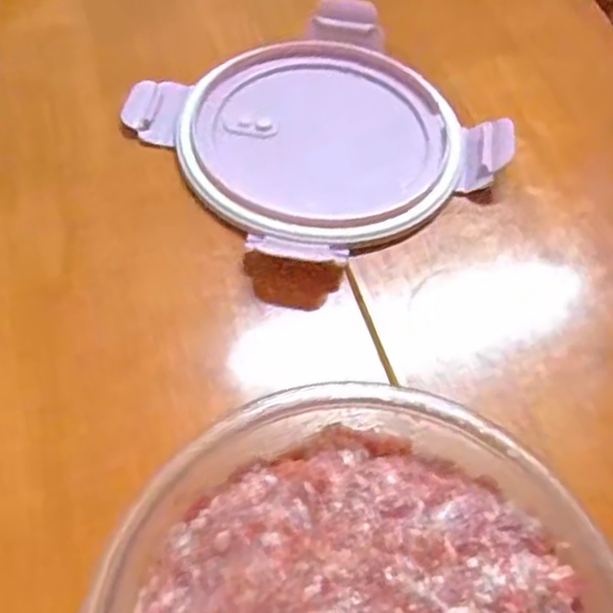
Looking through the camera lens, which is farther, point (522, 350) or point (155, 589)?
point (522, 350)

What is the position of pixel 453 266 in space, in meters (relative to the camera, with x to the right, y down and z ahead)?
(0.080, -0.022, 0.388)

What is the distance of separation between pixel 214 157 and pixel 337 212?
0.078 metres

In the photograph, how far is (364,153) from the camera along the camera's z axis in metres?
0.432

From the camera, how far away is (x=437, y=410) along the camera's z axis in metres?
0.261

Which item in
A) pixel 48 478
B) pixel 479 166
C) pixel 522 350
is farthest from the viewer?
pixel 479 166

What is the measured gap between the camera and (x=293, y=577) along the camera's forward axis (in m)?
0.232

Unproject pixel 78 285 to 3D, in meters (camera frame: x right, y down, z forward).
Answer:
(-0.115, -0.011, 0.363)

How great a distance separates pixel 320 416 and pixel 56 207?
8.22 inches

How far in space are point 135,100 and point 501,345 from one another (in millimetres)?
259

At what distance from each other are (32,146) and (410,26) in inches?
10.56

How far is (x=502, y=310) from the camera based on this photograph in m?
0.371

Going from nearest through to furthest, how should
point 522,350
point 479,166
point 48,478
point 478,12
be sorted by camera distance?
point 48,478 < point 522,350 < point 479,166 < point 478,12

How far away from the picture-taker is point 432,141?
1.404 feet

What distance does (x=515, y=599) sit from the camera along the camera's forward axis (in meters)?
0.231

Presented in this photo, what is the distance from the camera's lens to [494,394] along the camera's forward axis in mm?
342

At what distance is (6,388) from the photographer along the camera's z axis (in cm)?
32.5

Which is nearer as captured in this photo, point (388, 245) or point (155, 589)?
point (155, 589)

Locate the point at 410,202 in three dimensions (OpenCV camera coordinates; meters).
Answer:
(0.059, -0.058, 0.404)

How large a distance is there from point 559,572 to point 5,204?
322 millimetres

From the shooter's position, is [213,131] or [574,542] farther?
[213,131]

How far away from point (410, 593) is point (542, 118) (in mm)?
334

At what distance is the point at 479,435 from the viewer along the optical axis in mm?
255
